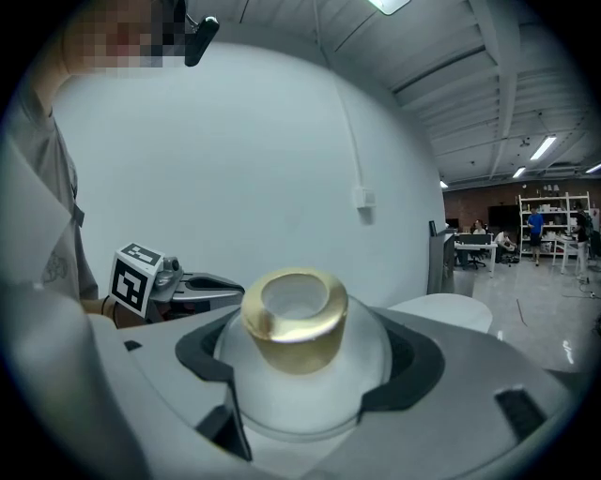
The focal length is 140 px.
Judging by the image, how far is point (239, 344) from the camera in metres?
0.069

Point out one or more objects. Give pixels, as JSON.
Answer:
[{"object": "shiny gold cap", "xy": [294, 319]}]

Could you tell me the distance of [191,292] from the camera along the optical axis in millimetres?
172

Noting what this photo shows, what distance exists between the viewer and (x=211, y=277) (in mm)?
230

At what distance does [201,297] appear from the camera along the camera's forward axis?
16.7 centimetres
